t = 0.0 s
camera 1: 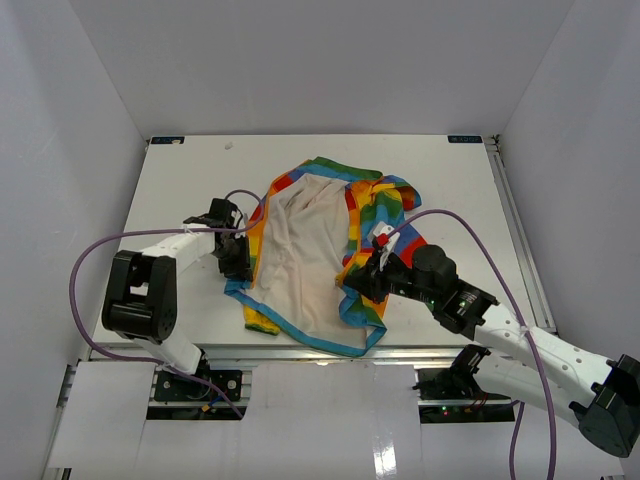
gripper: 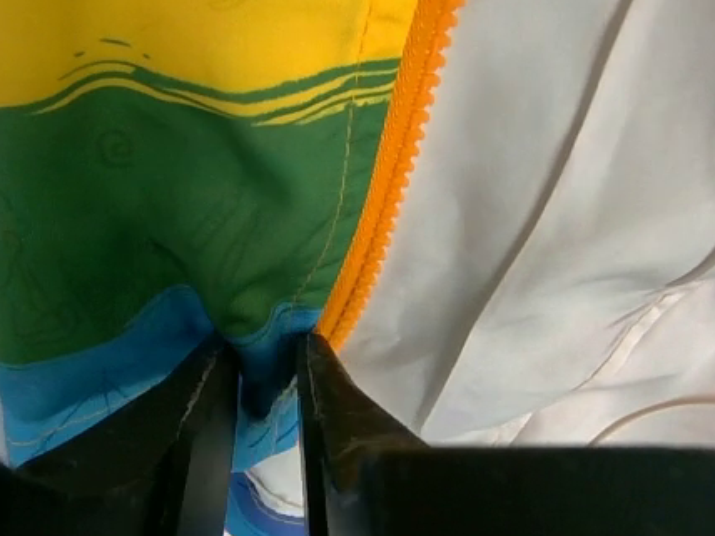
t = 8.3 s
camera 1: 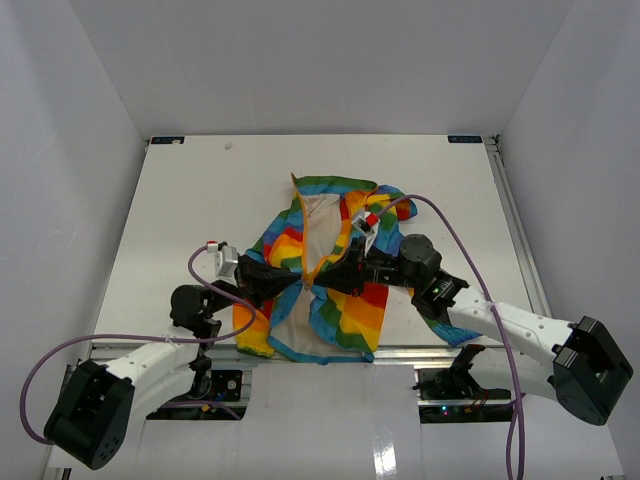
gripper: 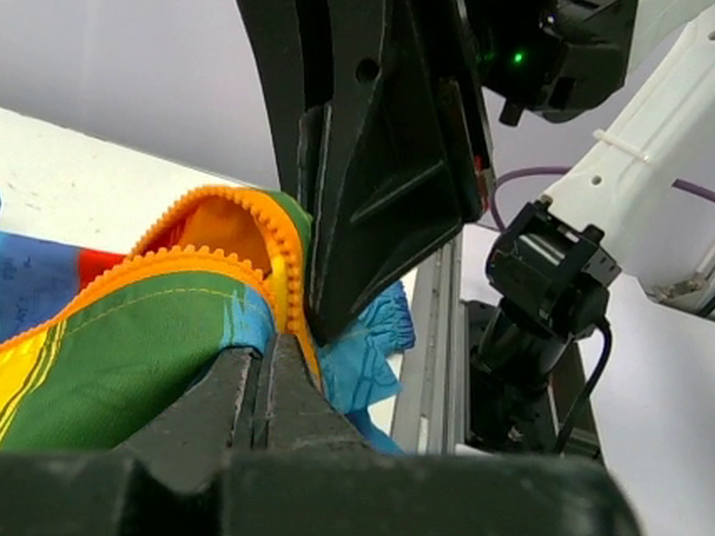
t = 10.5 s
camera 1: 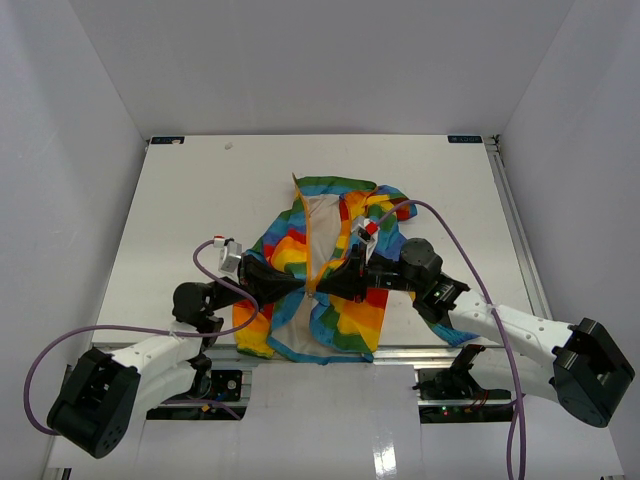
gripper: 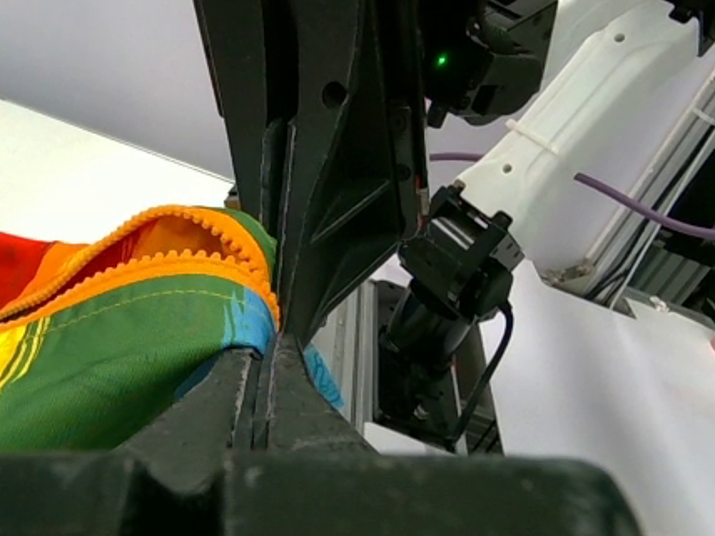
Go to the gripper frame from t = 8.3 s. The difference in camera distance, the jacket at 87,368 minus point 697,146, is -33.8 cm.
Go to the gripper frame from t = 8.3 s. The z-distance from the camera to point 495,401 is 53.3 cm.
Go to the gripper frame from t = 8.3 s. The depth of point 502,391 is 54.5 cm.
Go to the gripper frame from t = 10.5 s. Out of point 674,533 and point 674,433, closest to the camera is point 674,533.
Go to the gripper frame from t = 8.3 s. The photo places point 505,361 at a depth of 54.6 cm.
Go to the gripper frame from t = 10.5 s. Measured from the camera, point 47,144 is 65.0 cm away.
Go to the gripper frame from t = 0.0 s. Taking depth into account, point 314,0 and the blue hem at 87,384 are 8.2 cm apart.
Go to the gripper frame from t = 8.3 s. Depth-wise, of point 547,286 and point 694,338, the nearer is point 547,286.
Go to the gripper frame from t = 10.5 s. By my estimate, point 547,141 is 48.9 cm from the camera.
